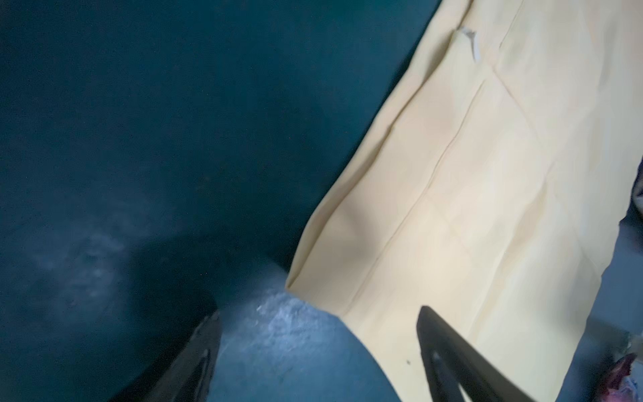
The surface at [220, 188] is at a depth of 9.2 cm.
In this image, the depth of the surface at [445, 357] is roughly 7.6 cm.
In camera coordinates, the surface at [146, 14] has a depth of 7.6 cm.
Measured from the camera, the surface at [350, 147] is 11.5 cm away.
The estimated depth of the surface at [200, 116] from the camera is 8.6 cm.
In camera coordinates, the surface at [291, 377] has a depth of 11.7 cm.
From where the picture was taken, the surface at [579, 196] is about 23.2 cm away.
